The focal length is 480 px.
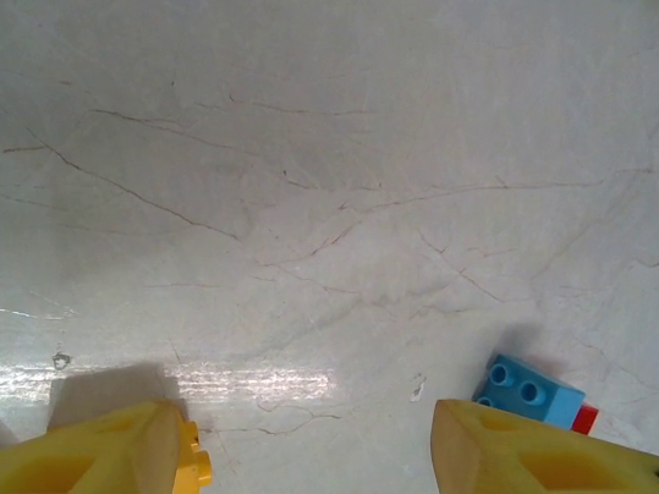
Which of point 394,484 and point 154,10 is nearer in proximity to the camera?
point 154,10

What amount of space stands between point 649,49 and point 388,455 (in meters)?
0.21

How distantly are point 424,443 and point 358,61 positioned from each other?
160 millimetres

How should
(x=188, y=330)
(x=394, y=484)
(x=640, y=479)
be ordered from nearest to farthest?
(x=640, y=479)
(x=188, y=330)
(x=394, y=484)

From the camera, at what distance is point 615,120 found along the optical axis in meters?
0.22

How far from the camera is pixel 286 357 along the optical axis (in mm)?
170

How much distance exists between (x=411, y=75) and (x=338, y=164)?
0.04 meters

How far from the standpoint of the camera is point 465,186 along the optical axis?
0.627 ft

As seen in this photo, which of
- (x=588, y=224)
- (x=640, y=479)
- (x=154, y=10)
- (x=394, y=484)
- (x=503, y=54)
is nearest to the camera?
(x=640, y=479)

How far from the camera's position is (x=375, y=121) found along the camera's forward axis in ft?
0.55

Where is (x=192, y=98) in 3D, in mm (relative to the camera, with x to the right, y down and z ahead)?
(-40, -43, 136)

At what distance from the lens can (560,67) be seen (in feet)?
0.66

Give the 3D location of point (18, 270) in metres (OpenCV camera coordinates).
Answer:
(-0.084, 0.006, 0.124)

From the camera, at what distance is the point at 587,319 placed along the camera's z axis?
0.810ft

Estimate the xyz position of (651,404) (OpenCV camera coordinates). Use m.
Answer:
(0.190, 0.093, 0.295)

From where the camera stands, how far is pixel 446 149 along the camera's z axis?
7.20 inches

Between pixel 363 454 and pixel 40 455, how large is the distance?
152 millimetres

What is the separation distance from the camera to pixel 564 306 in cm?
23.6

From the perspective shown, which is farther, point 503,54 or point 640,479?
point 503,54

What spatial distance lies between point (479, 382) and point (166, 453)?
0.551ft

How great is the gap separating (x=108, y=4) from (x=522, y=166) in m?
0.16

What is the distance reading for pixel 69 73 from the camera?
12.0 cm

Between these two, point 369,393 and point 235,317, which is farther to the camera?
point 369,393
